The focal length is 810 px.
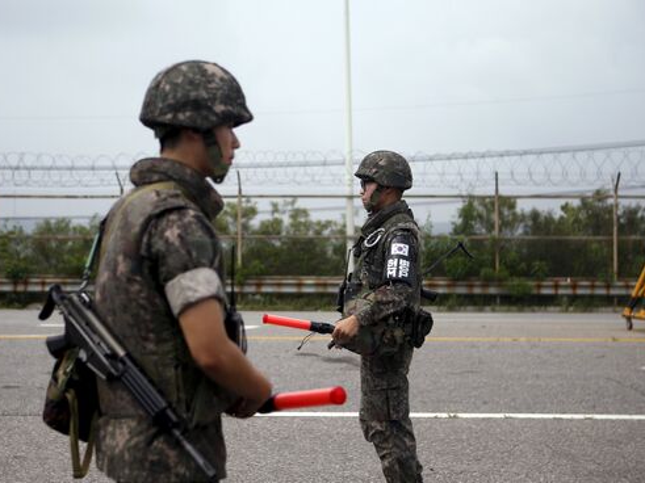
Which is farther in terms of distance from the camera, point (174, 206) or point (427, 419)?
point (427, 419)

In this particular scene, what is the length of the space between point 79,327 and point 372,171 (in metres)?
2.29

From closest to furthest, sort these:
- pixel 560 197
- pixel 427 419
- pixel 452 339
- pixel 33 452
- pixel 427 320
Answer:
pixel 427 320 → pixel 33 452 → pixel 427 419 → pixel 452 339 → pixel 560 197

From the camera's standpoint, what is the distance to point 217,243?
2.17m

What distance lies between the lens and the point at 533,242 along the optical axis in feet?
54.6

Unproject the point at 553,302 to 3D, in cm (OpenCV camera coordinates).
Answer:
(451, 119, 1599)

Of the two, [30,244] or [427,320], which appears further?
[30,244]

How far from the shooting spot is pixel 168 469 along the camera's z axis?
2.17 meters

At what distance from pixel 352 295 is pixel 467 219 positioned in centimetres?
1283

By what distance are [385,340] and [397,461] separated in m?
0.57

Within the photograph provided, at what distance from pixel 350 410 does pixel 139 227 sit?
15.4 ft

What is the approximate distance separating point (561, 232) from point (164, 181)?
620 inches

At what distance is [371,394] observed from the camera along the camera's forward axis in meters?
4.00

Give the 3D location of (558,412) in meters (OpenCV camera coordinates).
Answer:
(1.87, 1.36, 6.50)

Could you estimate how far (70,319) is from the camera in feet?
7.47

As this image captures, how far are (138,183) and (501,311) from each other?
13.6m

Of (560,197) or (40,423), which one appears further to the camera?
(560,197)

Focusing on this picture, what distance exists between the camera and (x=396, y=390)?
3982mm

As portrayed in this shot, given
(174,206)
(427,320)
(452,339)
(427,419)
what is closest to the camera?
(174,206)

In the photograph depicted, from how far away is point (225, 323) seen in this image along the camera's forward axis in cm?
227

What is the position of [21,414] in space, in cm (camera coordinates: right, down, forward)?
(-235, 135, 619)

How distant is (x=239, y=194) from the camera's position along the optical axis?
642 inches

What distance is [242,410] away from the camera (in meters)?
2.33
